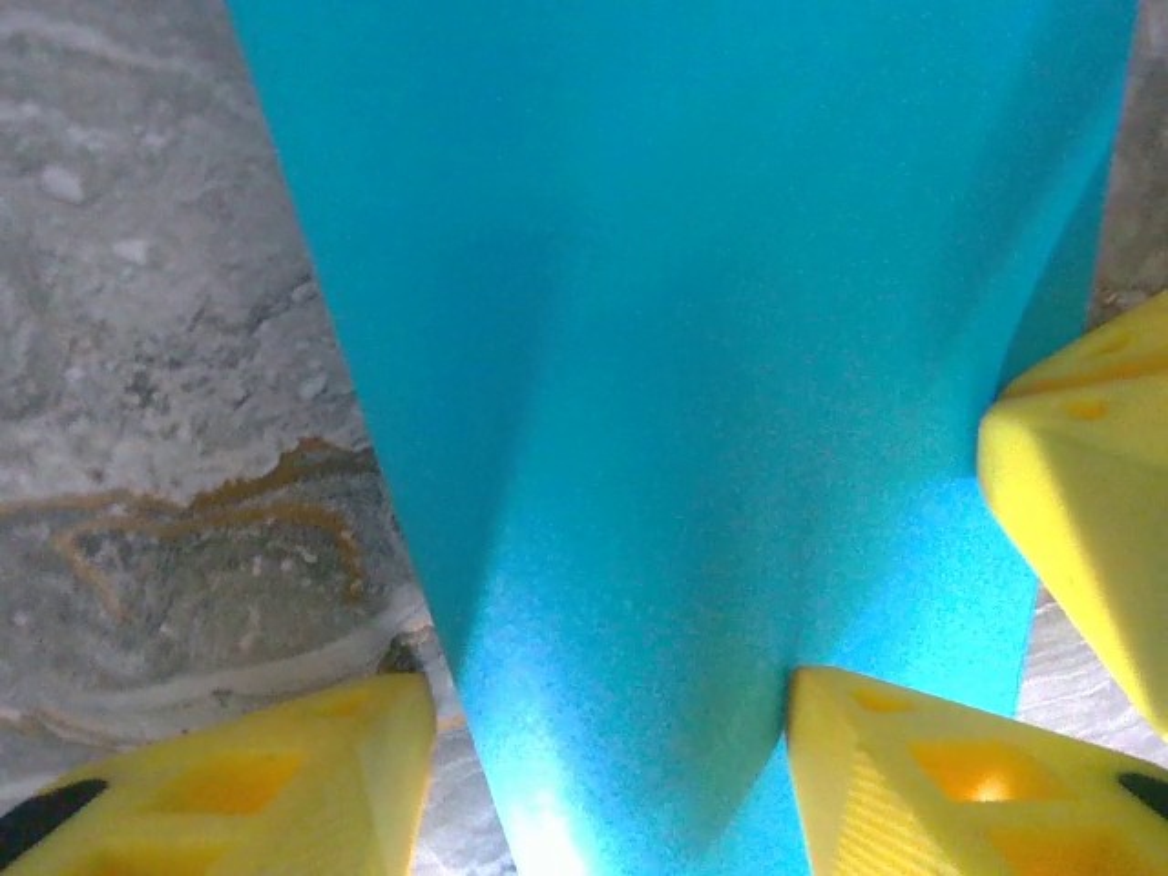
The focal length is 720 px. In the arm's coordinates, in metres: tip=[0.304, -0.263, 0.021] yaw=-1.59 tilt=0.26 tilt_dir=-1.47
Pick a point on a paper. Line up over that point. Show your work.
Paper: at (694, 364)
Spot straight below the gripper: (603, 708)
Error right in the image: about 0.010 m
Error up in the image: about 0.046 m
Image right, in the arm's axes = (cos(yaw), sin(yaw)) = (cos(-1.59), sin(-1.59)) = (-0.019, -1.000)
Image up, in the arm's axes = (-sin(yaw), cos(yaw)) = (1.000, -0.019)
Move = error right * image right + error up * image up = 0.010 * (-0.019, -1.000) + 0.046 * (1.000, -0.019) = (0.046, -0.011) m
Goal = tip + move = (0.304, -0.263) + (0.046, -0.011) = (0.350, -0.274) m
Length of the move = sqrt(0.046^2 + (-0.011)^2) = 0.047 m
Already lined up (within 0.02 m)? 0.047 >= 0.02, so no
